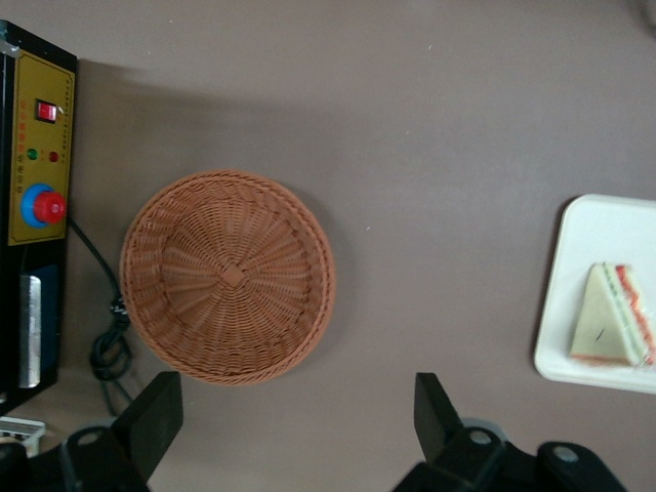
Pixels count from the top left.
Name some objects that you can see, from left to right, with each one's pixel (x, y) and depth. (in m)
black yellow control box: [39, 77], 0.481 m
brown wicker basket: [228, 276], 0.570 m
white plate: [593, 229], 0.546 m

